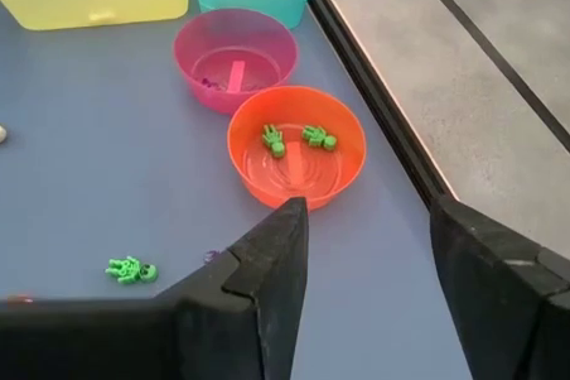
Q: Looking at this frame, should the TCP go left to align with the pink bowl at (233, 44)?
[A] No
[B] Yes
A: [B]
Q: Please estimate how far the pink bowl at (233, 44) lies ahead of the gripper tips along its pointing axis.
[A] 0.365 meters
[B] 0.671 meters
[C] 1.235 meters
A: [A]
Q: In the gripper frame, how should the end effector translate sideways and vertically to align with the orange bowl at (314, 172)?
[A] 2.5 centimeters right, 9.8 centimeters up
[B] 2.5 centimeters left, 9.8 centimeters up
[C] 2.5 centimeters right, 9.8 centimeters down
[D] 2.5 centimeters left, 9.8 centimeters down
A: [D]
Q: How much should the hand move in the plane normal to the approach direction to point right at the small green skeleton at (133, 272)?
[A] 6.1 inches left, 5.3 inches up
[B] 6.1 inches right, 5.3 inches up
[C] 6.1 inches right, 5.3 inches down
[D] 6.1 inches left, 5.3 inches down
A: [D]
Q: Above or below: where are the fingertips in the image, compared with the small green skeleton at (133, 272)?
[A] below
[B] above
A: [B]
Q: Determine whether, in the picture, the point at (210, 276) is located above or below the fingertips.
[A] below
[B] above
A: [A]
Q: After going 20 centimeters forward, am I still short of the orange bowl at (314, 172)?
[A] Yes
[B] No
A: [A]
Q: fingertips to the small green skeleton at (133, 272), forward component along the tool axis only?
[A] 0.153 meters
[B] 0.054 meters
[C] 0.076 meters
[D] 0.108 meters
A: [A]
